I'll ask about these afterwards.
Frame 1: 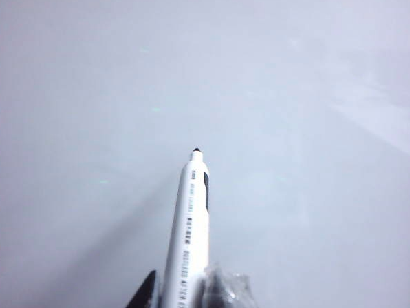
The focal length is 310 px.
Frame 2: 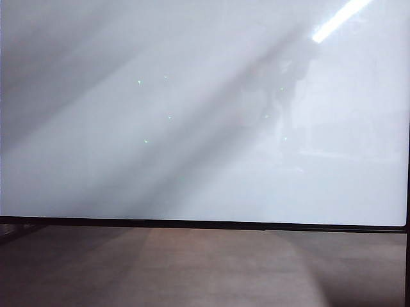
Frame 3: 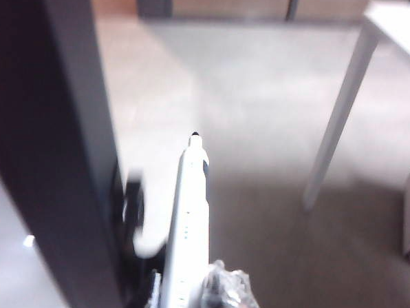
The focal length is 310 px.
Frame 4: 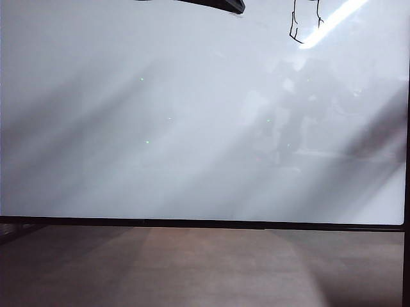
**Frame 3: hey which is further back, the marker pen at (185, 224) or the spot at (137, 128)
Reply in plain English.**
The spot at (137, 128).

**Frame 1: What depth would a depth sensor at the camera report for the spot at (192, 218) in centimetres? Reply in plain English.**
That's 12.8 centimetres.

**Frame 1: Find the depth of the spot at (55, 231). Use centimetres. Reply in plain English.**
24.0 centimetres or so.

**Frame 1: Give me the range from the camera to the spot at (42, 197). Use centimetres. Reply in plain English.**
24.6 centimetres or so.

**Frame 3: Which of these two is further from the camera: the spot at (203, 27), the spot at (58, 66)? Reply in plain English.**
That's the spot at (203, 27).

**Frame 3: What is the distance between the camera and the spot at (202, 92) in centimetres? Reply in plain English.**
Estimated at 193.7 centimetres.

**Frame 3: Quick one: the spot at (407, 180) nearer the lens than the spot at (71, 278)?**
No.

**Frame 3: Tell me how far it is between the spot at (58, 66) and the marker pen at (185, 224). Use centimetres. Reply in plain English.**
Roughly 7.1 centimetres.

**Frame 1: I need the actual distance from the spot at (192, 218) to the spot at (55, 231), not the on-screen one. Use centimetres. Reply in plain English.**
Looks like 15.9 centimetres.

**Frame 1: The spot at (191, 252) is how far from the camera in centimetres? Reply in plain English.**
Roughly 11.3 centimetres.

